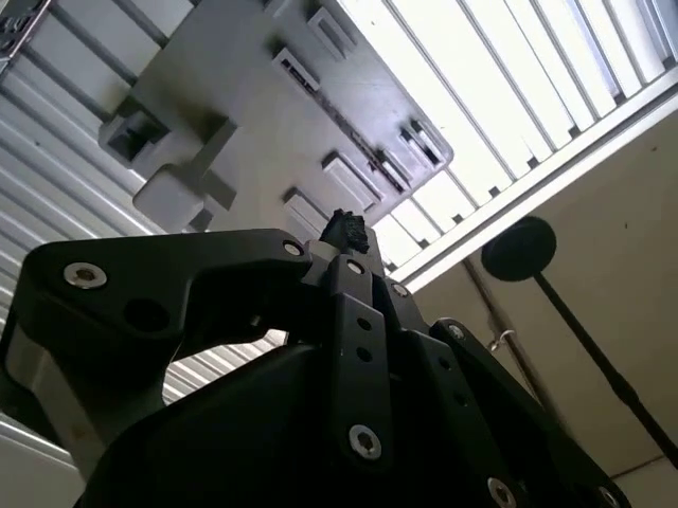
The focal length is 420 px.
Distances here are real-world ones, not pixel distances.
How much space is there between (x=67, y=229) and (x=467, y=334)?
0.394m

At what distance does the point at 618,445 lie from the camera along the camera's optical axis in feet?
6.413

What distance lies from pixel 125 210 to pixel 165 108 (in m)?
0.106

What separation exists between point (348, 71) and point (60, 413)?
0.987 ft

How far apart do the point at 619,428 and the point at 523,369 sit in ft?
6.040

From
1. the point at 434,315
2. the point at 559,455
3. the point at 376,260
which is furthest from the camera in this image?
the point at 434,315

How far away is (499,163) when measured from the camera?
36.4cm

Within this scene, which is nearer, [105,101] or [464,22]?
[464,22]

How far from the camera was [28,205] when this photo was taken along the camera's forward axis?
0.369m

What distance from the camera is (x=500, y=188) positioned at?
0.377 m

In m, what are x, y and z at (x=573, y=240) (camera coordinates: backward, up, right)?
(-1.325, 0.039, 0.751)

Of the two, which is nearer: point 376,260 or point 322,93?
point 376,260

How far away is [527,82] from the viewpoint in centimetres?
33.0

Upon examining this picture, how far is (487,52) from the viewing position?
1.039 feet

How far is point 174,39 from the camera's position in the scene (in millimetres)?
302

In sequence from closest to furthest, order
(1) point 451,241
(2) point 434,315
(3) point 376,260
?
(3) point 376,260, (1) point 451,241, (2) point 434,315

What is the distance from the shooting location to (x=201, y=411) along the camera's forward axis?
63 millimetres

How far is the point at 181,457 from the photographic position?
0.056 meters

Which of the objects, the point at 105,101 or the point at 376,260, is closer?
the point at 376,260

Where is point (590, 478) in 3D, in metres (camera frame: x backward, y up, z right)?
(-0.081, -0.044, 0.049)

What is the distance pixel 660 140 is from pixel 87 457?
1.489 metres

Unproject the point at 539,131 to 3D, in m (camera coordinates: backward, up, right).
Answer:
(-0.351, 0.102, 0.170)
